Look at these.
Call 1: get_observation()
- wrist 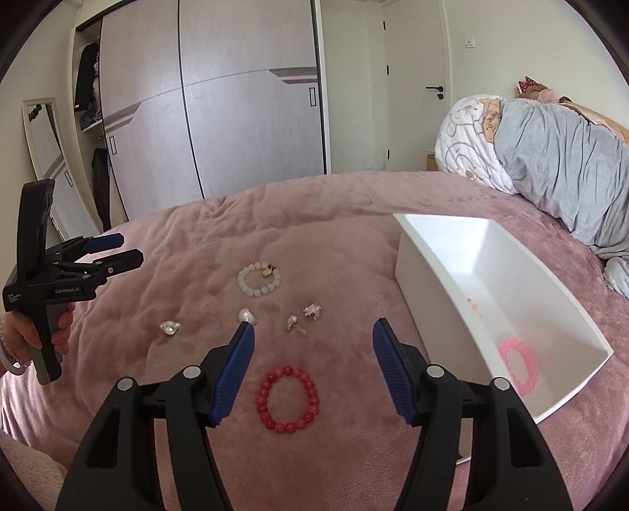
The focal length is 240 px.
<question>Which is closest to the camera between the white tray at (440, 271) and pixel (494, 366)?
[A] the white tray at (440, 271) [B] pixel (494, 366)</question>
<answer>[B] pixel (494, 366)</answer>
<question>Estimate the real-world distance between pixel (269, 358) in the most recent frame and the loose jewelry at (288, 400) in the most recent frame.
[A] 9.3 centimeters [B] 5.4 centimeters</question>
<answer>[B] 5.4 centimeters</answer>
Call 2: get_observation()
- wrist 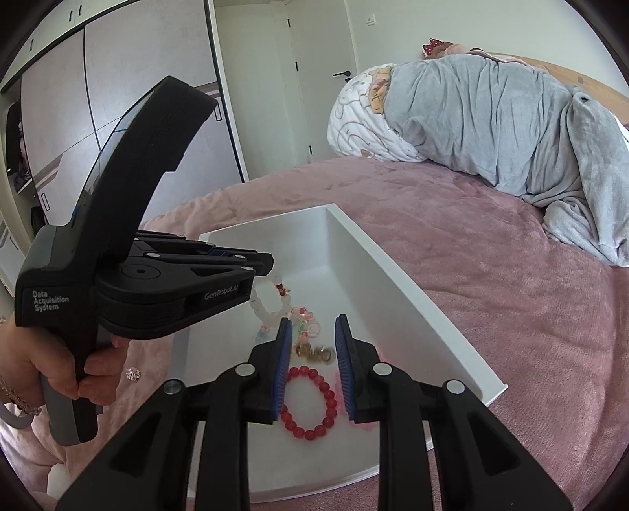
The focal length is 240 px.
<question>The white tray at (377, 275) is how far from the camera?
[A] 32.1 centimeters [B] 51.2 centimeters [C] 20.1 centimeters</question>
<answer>[C] 20.1 centimeters</answer>
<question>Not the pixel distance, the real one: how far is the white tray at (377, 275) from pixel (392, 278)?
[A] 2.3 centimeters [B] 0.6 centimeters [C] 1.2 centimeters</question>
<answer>[A] 2.3 centimeters</answer>
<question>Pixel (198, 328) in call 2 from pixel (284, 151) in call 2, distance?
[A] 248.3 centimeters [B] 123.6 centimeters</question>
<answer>[A] 248.3 centimeters</answer>
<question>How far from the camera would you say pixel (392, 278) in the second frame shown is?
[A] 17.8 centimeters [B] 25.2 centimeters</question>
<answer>[A] 17.8 centimeters</answer>
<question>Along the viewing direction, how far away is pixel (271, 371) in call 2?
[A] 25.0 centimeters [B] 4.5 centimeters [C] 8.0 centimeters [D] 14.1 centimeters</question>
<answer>[C] 8.0 centimeters</answer>
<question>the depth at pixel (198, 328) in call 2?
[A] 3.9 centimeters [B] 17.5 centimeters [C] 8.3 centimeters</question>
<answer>[B] 17.5 centimeters</answer>
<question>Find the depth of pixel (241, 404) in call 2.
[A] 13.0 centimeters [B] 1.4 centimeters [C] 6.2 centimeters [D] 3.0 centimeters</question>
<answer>[C] 6.2 centimeters</answer>
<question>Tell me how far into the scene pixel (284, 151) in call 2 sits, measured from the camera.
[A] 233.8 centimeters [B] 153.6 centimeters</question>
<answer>[A] 233.8 centimeters</answer>
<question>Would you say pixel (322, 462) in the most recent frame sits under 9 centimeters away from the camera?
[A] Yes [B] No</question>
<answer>[B] No</answer>
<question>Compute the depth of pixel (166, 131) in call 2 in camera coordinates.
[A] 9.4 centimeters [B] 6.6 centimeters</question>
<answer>[B] 6.6 centimeters</answer>
